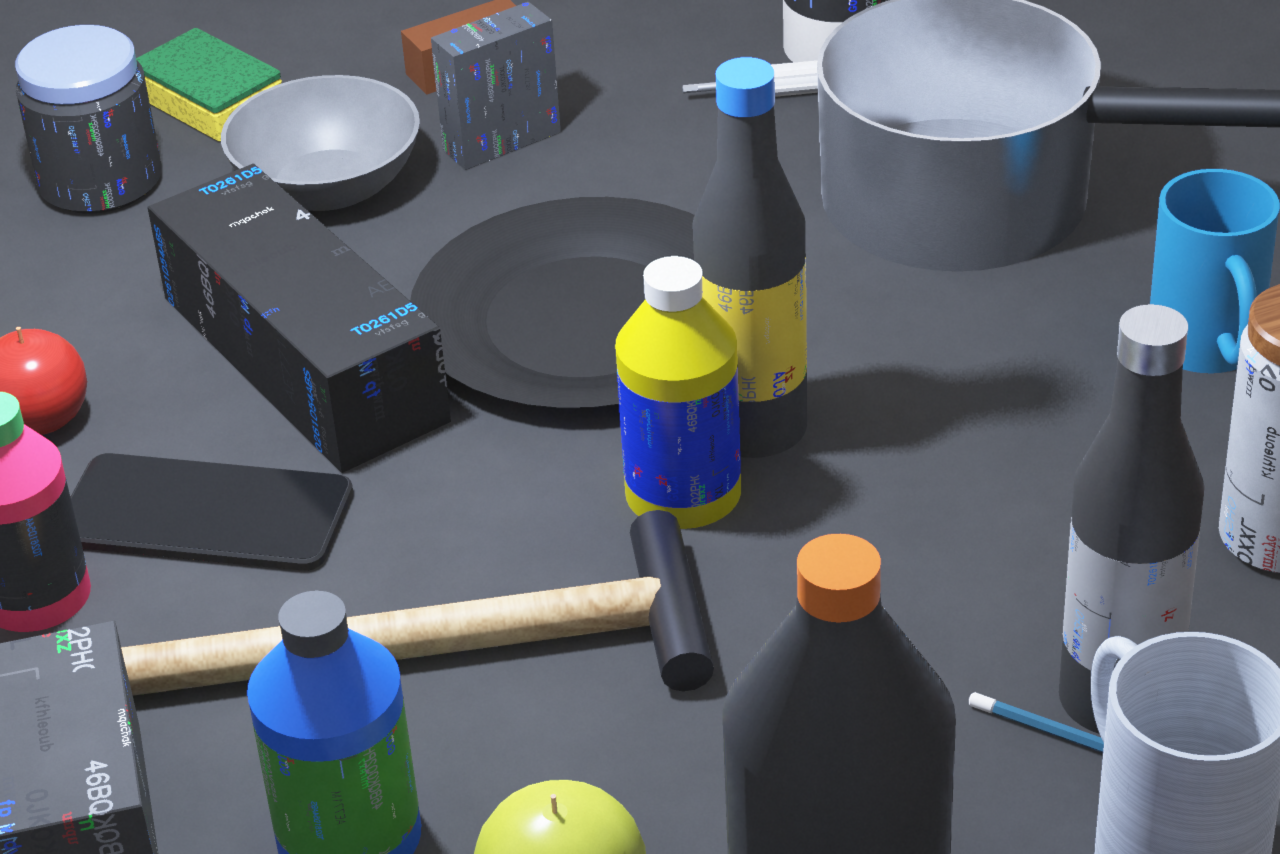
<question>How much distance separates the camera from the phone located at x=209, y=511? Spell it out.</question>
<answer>one hundred forty-eight centimetres</answer>
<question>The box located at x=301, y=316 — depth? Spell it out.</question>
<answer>one hundred fifty-one centimetres</answer>
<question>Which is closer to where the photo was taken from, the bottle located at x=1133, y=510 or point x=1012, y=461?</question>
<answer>the bottle located at x=1133, y=510</answer>
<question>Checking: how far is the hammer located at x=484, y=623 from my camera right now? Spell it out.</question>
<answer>one hundred thirty-eight centimetres</answer>
